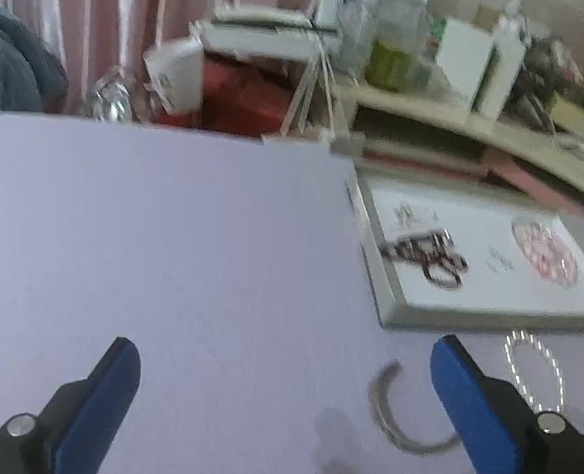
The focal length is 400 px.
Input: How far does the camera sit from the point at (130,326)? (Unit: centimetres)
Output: 23.3
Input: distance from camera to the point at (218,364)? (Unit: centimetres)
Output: 22.6
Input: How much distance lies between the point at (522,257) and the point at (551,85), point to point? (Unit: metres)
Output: 0.881
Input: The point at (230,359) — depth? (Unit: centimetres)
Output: 23.0
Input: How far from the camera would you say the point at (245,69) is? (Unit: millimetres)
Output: 799
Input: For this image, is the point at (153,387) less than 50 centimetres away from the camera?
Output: Yes
